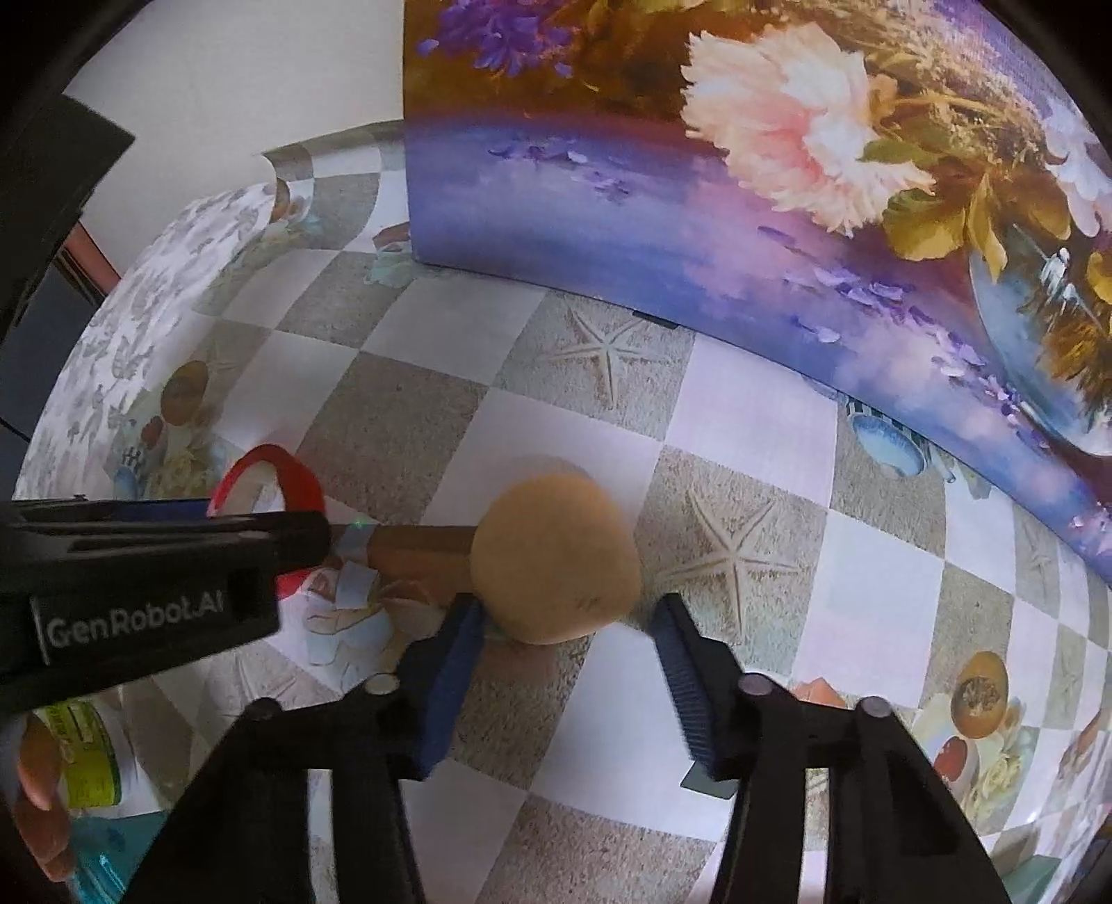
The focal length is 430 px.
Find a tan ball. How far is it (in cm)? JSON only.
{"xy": [554, 553], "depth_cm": 11.6}
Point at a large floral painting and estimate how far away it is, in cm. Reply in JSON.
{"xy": [870, 196], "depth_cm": 8.7}
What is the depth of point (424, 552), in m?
0.14
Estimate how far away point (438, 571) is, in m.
0.13
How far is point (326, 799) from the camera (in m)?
0.10
